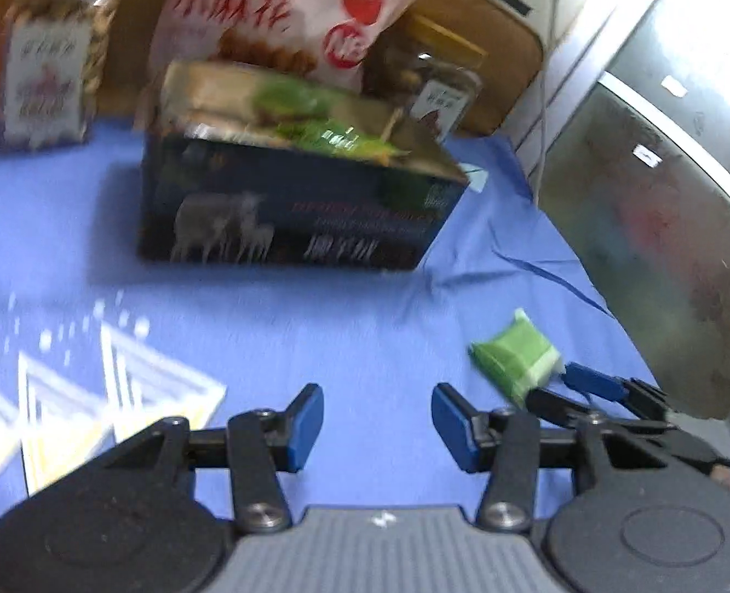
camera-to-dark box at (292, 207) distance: 223 millimeters
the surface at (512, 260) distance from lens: 394 millimeters
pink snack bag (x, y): (286, 4)
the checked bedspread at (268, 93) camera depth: not found
